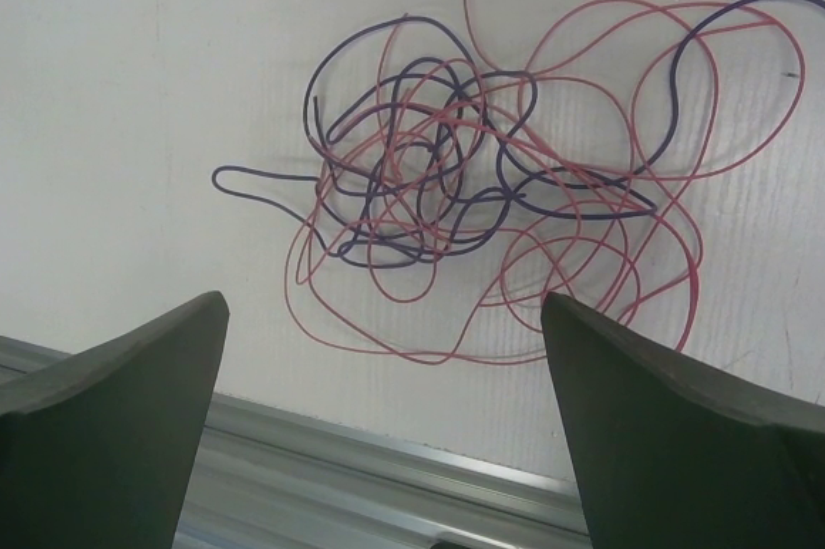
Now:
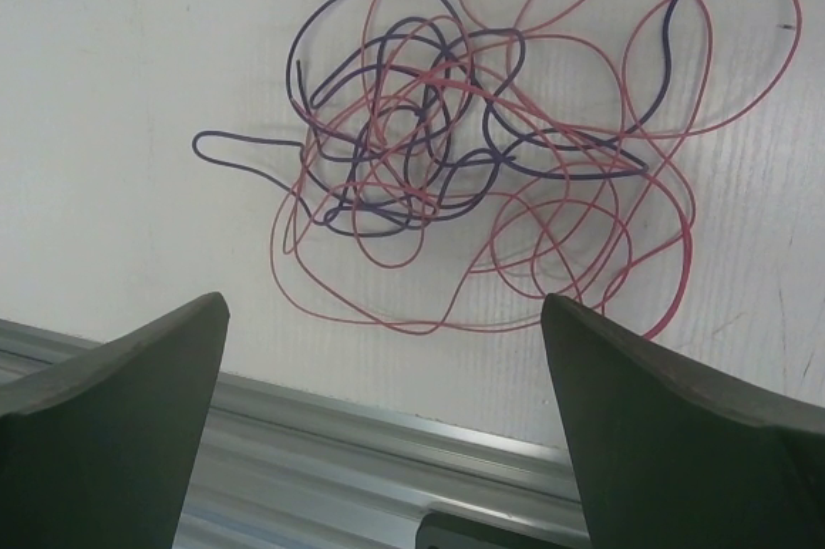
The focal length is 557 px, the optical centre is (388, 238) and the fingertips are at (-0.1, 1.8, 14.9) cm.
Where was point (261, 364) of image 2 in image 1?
[271, 390]
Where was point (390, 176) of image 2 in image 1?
[403, 210]
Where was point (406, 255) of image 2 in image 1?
[418, 288]
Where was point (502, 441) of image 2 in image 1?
[511, 472]
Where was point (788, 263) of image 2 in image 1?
[794, 303]
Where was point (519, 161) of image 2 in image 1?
[529, 199]
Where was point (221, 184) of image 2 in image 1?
[238, 215]
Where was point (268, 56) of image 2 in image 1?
[286, 91]
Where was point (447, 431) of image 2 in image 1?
[456, 461]
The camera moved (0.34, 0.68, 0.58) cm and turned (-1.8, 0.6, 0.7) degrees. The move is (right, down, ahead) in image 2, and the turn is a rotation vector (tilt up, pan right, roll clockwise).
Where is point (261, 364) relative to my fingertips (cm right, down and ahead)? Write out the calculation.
In image 1: (271, 390)
Lens distortion: small
With the camera's turn undone = (271, 390) rotated by (1.8, -0.6, -0.7) degrees = (268, 373)
Disparity in y = 373 - 364 = 9 px, too small to triangulate
Depth: about 30.6 cm
Right of the camera = (x - centre x) * depth / focal length = (261 - 388) * 30.6 / 557 = -7.0 cm
Down from the camera = (y - centre y) * depth / focal length = (364 - 238) * 30.6 / 557 = 6.9 cm
From the fingertips = (right, down, depth) - fingertips = (-7.0, 6.9, 30.6) - (-0.1, 1.8, 14.9) = (-6.9, 5.1, 15.7) cm
Is that point where the fingertips would close? no
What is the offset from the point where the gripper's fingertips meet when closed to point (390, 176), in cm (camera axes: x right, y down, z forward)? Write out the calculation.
In image 1: (403, 210)
Lens distortion: small
With the camera's turn undone = (403, 210) rotated by (1.8, -0.6, -0.7) degrees = (397, 192)
Disparity in y = 192 - 176 = 16 px
Pixels from centre = 192 - 238 = -46 px
Depth = (focal length * move down - pixels from centre * move ahead) / disparity = (557 * 0.68 - (-46) * 0.58) / 16 = (378.76 - (-26.68)) / 16 = 405.44 / 16 = 25.3 cm
Right of the camera = (x - centre x) * depth / focal length = (390 - 388) * 25.3 / 557 = 0.1 cm
Down from the camera = (y - centre y) * depth / focal length = (176 - 238) * 25.3 / 557 = -2.8 cm
From the fingertips = (right, down, depth) - fingertips = (0.1, -2.8, 25.3) - (-0.1, 1.8, 14.9) = (0.2, -4.6, 10.4) cm
Is that point where the fingertips would close? no
